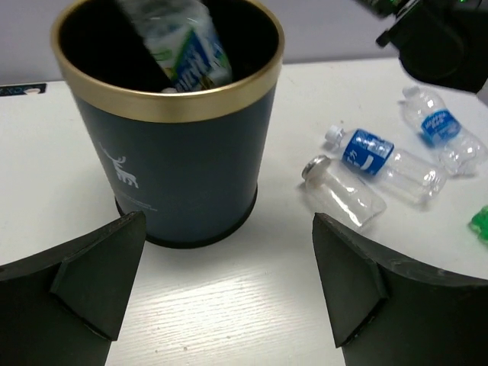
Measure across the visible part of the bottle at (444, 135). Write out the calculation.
True size ≈ 22.3 cm
Endpoints: (403, 90), (476, 170)
Size in pixels = sqrt((476 - 403)^2 + (170 - 90)^2) = 108 px
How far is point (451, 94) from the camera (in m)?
0.72
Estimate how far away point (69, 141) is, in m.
0.54
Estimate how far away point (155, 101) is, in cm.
23.0
